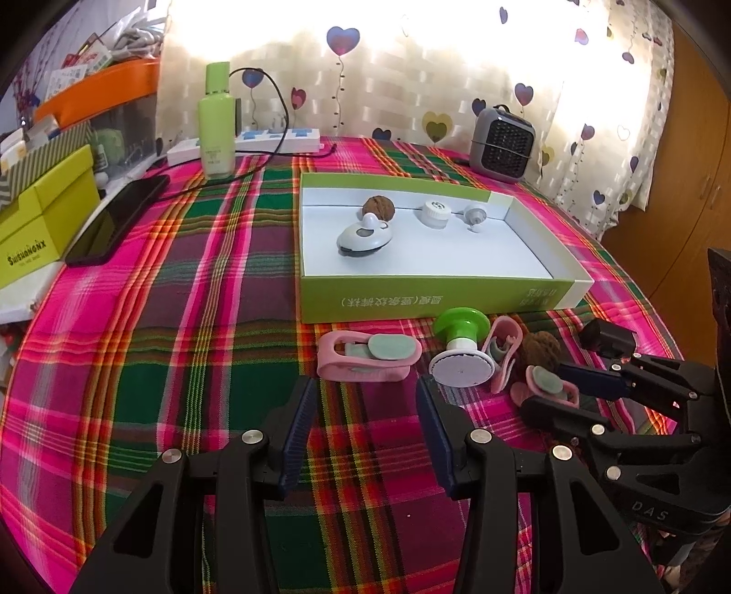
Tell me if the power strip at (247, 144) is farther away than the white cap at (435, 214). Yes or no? yes
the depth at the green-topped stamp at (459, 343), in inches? 5.4 in
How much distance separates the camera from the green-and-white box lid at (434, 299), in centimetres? 16.1 cm
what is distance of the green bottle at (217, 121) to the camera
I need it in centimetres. 23.7 cm
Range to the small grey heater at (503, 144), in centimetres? 38.3 cm
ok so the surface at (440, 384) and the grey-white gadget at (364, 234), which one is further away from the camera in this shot the grey-white gadget at (364, 234)
